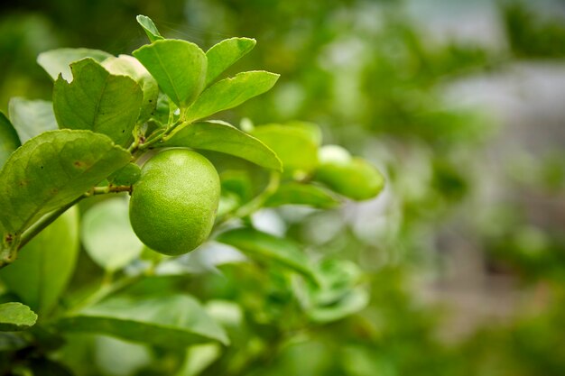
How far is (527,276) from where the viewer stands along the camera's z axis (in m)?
1.56

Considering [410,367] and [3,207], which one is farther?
[410,367]

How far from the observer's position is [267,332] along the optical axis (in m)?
0.56

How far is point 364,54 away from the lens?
1.31 metres

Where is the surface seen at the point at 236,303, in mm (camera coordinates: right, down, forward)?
(-45, 114, 625)

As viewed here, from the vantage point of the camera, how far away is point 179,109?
0.32m

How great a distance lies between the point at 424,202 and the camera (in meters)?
1.43

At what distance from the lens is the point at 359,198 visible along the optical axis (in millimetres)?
478

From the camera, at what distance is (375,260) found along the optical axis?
4.73ft

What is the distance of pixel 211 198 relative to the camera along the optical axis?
30 cm

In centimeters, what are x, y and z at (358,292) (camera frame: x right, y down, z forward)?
(7, 10, 58)

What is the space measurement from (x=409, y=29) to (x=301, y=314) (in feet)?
2.93

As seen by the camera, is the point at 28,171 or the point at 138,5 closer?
the point at 28,171

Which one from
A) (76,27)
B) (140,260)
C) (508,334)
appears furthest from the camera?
(508,334)

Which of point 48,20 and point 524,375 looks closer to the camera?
point 48,20

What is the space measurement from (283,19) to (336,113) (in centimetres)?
20

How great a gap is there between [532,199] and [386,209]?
1934 millimetres

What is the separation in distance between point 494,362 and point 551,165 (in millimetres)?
660

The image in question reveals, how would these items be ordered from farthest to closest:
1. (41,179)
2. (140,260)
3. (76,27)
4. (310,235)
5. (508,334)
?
(508,334) → (310,235) → (76,27) → (140,260) → (41,179)

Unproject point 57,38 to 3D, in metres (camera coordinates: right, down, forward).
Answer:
(-0.34, -0.23, 0.96)

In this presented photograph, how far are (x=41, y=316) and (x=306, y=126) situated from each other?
25cm

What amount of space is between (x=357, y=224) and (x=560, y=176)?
0.67m

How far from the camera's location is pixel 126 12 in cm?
99
